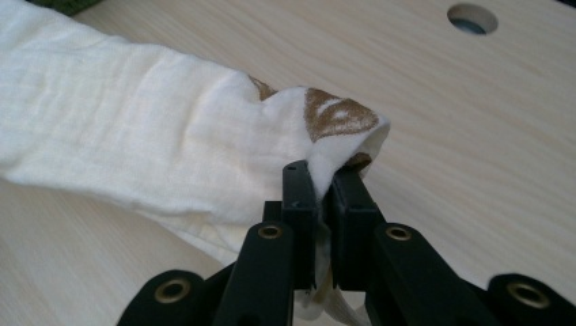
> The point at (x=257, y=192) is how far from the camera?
About 0.107 m
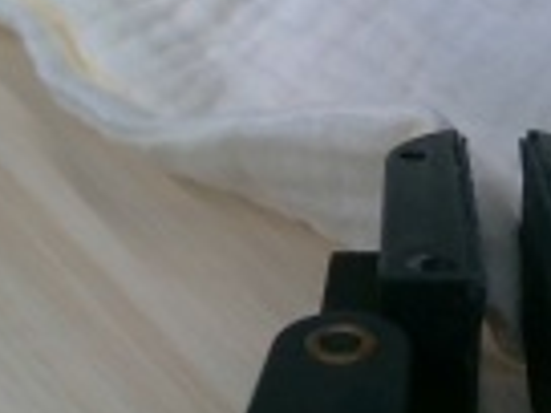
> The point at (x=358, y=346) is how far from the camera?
About 0.068 m
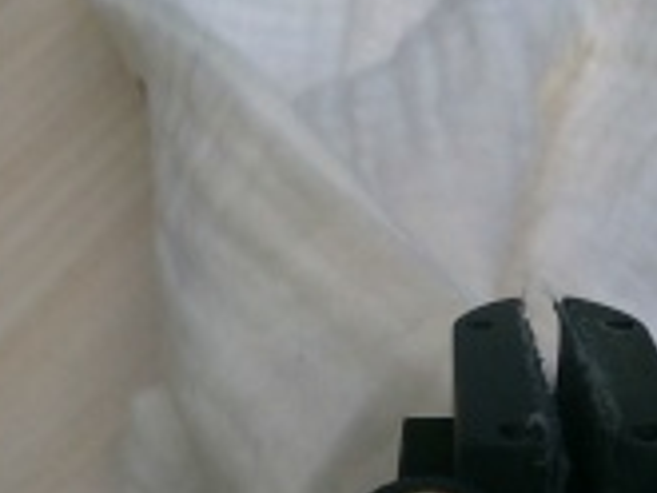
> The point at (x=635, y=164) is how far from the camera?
About 0.172 m
